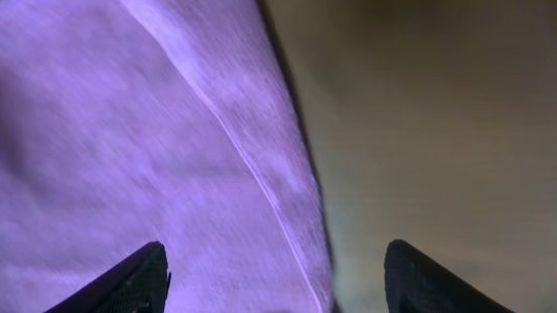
Point column 307, row 252 is more remote from the camera than point column 429, row 36 by 29 mm.
Straight-line distance, point column 4, row 168 to point column 470, row 258: 322 mm.
The z-distance from the camera to point column 470, row 258 is 211 mm.
